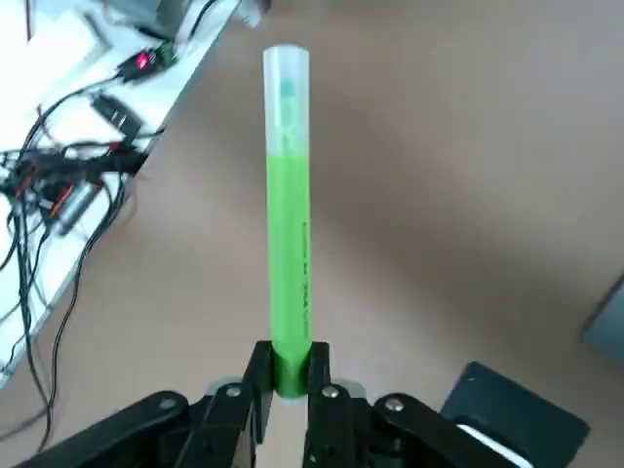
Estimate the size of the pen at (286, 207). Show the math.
Physical span: about 12.5 cm
Edges: (286, 45), (288, 397)
Span in pixels = sqrt((288 - 286)^2 + (397 - 45)^2) = 352 px
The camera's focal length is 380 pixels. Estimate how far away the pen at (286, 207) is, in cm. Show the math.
Distance from the camera = focal length * physical span / span in pixels = 380 * 12.5 / 352 = 13.5 cm
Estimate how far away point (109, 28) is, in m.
0.554
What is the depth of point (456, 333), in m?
0.487
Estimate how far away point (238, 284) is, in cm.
52.9
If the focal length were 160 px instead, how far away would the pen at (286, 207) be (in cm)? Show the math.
Distance from the camera = focal length * physical span / span in pixels = 160 * 12.5 / 352 = 5.7 cm
